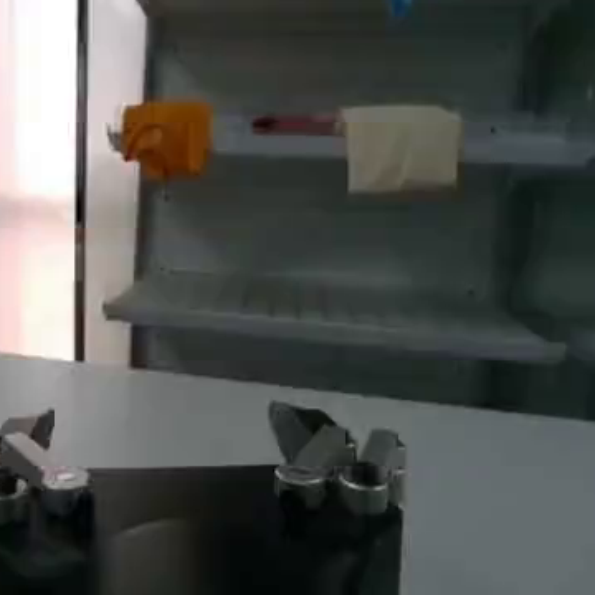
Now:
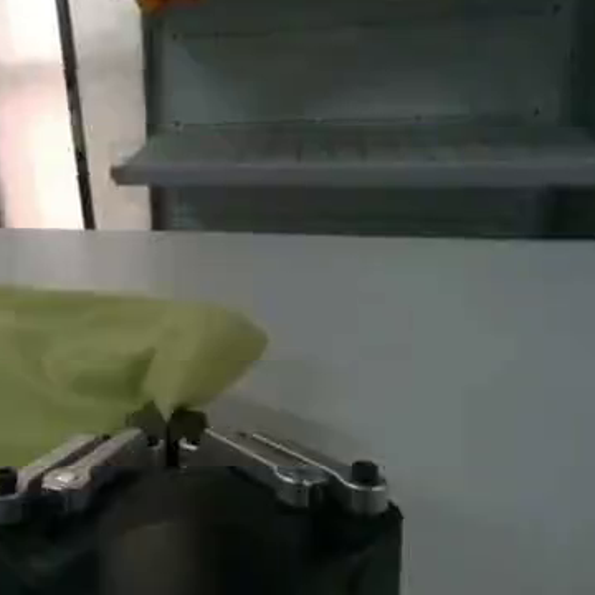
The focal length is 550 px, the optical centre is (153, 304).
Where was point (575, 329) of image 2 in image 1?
[498, 489]
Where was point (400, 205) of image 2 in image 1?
[357, 361]
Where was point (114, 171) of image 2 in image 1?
[105, 307]
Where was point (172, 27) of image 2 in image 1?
[166, 191]
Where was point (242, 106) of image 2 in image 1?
[220, 260]
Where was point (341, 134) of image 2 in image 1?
[307, 294]
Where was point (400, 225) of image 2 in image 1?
[357, 378]
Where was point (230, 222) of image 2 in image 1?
[202, 361]
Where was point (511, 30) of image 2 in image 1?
[447, 225]
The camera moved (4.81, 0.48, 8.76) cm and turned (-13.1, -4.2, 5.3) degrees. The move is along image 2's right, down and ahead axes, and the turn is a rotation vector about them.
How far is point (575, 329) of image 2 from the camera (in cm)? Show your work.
Same point in image 1: (498, 489)
Lens distortion: too large to triangulate
Depth by eye: about 32.7 cm
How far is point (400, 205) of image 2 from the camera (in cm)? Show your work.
Same point in image 1: (357, 361)
Lens distortion: small
Corrected for the turn = (357, 361) rotated by (13.1, 4.2, -5.3) degrees = (405, 213)
Shift in y = 213 - 205 = 8 px, too small to triangulate
Depth by eye: about 130.8 cm
